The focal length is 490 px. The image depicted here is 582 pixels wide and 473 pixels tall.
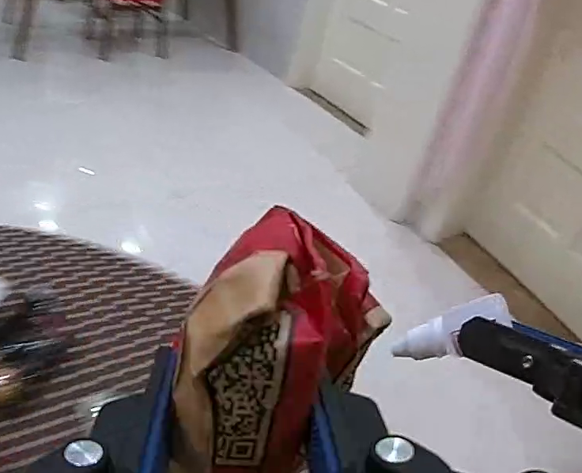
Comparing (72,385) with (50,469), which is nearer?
(50,469)

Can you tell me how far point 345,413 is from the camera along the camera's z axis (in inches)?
3.79

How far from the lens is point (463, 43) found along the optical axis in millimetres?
1520

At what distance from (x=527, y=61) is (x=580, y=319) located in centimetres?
99.8

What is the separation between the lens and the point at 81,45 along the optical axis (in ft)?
8.874

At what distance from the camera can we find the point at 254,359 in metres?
0.093

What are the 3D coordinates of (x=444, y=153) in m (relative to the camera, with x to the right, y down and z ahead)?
(0.578, -0.306, 1.753)

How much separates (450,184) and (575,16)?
83.1 centimetres

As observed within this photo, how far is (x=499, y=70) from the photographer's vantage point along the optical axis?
58.81 inches

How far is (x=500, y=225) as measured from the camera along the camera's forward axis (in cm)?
192.1

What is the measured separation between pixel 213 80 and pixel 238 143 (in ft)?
2.542

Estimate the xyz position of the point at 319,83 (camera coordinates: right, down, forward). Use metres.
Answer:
(0.189, -0.930, 2.878)

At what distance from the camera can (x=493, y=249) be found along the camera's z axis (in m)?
1.963

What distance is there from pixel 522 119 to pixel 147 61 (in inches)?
82.57

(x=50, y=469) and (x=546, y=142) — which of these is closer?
(x=50, y=469)

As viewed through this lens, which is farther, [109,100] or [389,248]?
[109,100]

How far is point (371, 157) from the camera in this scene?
1.990 m

